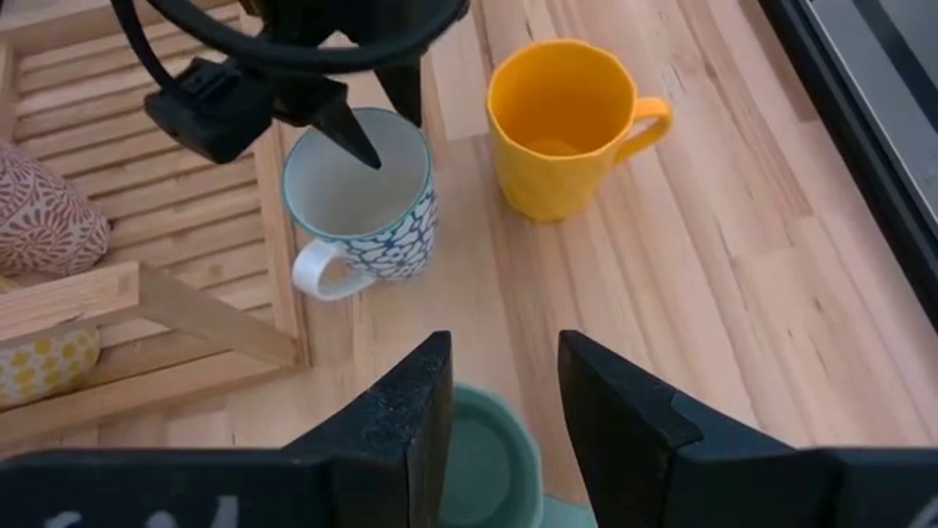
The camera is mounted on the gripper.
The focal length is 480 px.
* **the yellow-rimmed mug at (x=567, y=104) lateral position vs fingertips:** Right: 62 mm
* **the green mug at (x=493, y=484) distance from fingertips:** 219 mm
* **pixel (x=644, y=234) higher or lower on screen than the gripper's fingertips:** Higher
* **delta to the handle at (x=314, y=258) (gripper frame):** Left: 91 mm, down: 29 mm and forward: 144 mm
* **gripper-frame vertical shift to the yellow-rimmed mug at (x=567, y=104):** Up: 45 mm
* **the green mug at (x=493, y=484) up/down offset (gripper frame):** Down: 174 mm
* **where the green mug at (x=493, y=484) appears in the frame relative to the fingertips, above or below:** Below
